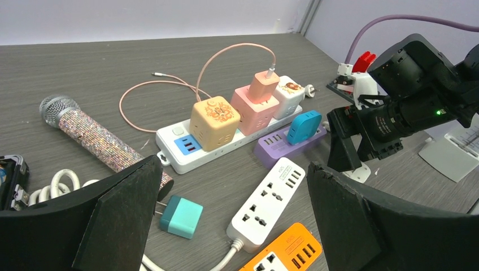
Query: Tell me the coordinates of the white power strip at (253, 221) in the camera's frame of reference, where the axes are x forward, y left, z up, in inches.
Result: (12.5, -0.7, -4.4)
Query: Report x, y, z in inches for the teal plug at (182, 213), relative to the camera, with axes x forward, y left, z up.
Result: (12.0, 2.8, -3.8)
